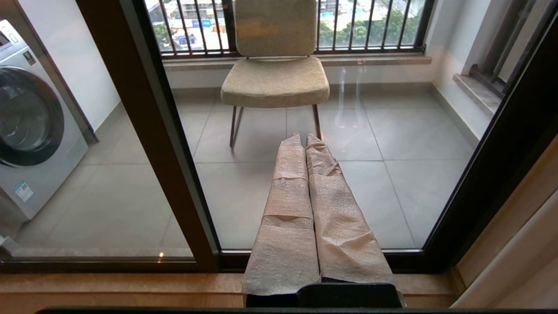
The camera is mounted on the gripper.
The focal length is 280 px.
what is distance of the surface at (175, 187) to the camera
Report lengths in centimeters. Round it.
87
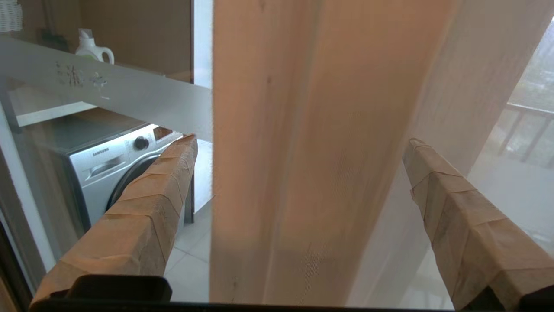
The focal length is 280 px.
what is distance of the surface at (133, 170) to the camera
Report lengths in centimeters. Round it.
119
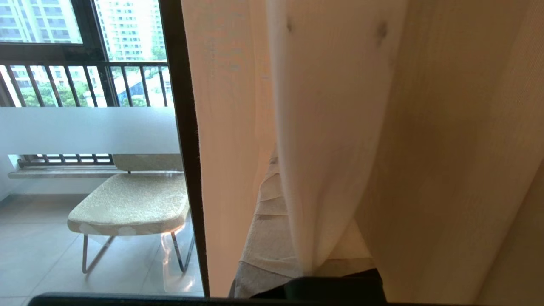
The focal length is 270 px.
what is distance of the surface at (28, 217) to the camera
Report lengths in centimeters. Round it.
185
